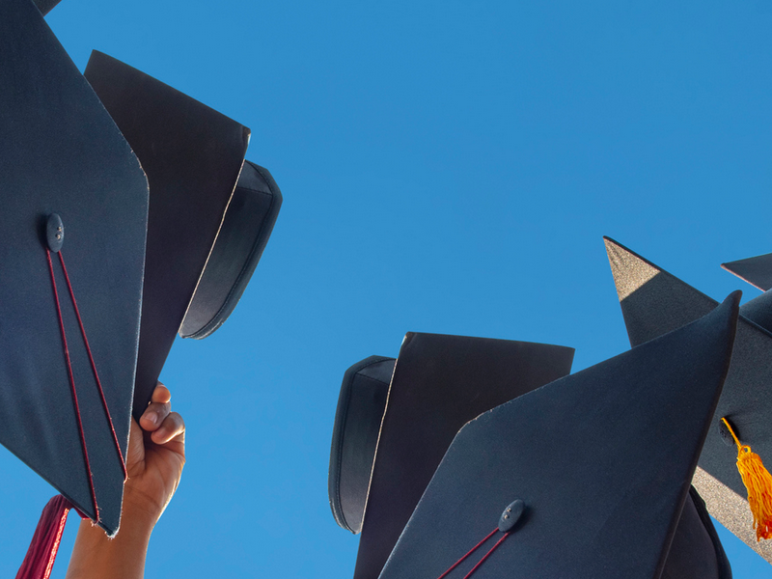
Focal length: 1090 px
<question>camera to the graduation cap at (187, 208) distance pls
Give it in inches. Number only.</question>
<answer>29.4</answer>
